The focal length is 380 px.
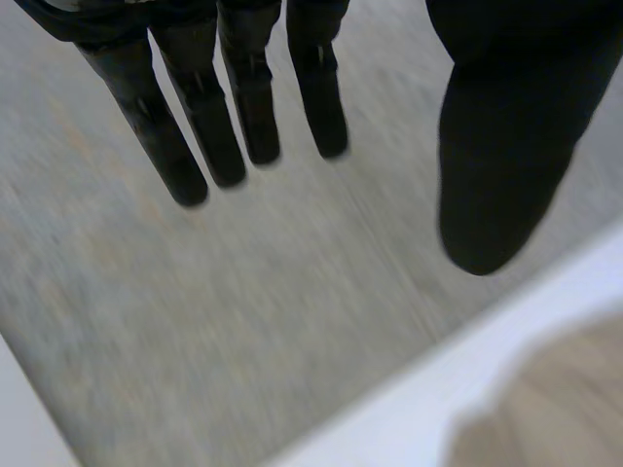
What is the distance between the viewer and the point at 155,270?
23.29 inches

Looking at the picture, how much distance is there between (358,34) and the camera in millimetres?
668

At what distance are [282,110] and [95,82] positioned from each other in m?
0.296

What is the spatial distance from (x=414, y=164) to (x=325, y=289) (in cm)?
26.7

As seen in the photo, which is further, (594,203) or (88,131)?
(594,203)

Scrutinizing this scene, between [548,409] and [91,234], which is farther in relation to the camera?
[91,234]

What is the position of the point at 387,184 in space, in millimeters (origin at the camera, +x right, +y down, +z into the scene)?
(130, -91, 659)

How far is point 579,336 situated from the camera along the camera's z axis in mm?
476

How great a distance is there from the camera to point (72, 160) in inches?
22.95

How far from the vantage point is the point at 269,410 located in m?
0.605

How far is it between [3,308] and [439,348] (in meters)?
0.683

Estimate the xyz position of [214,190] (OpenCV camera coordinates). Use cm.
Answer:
(-15.7, -7.5, 61.3)

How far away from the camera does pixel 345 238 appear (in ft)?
2.105

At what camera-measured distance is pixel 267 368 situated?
609 millimetres

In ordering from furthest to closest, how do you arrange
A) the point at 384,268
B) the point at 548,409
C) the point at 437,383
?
the point at 384,268, the point at 437,383, the point at 548,409

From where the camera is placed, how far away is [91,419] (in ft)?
1.853

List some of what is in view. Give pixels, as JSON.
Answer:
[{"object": "shorts", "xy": [555, 410]}]

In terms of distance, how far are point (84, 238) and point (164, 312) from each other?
166 mm
